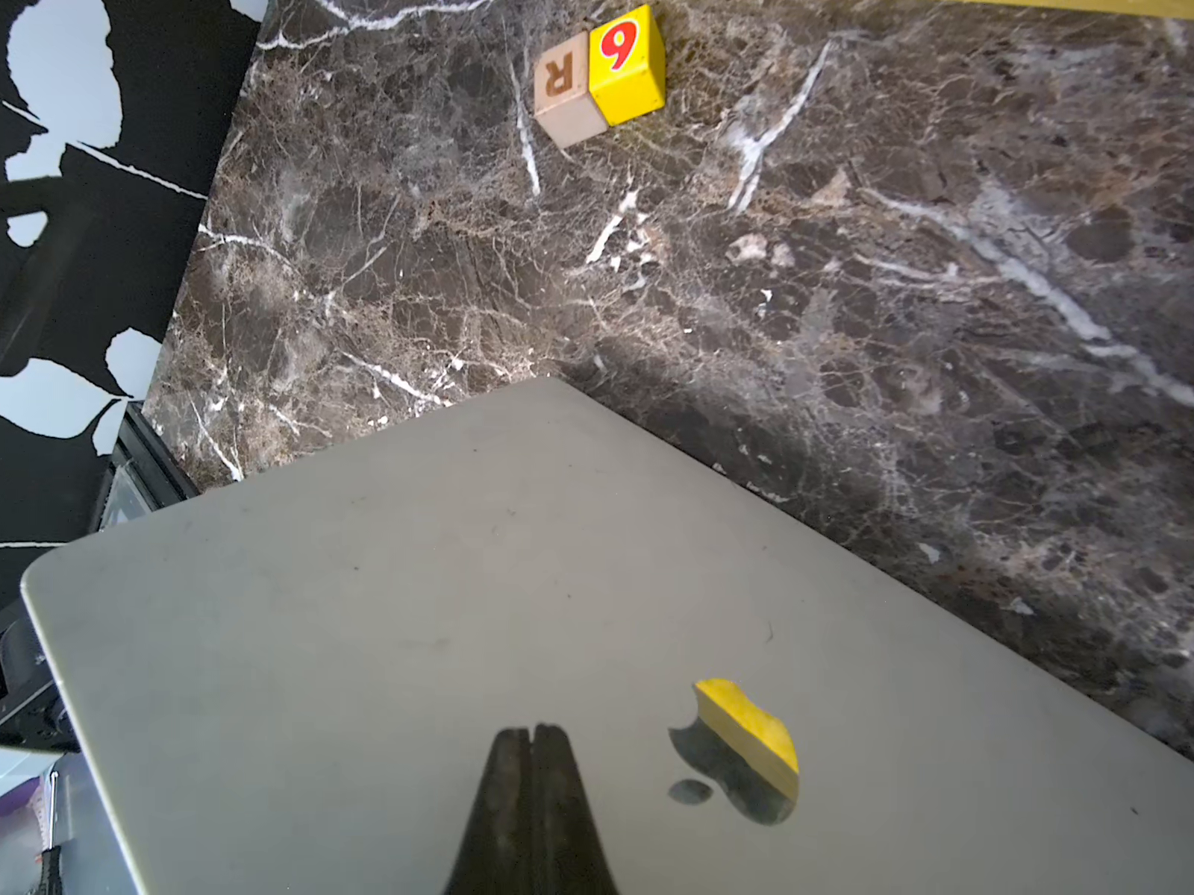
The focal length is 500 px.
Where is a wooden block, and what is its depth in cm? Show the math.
Location: (567, 113)
Endpoints: (534, 98), (589, 86)
Size in pixels = √((589 - 534)² + (98 - 86)²) = 56 px
Actual size ≈ 2.9 cm
Distance from the camera = focal length × actual size / size in pixels = 500 × 2.9 / 56 = 25.9 cm
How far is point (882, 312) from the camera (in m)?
0.20
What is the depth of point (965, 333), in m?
0.19
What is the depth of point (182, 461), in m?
0.48
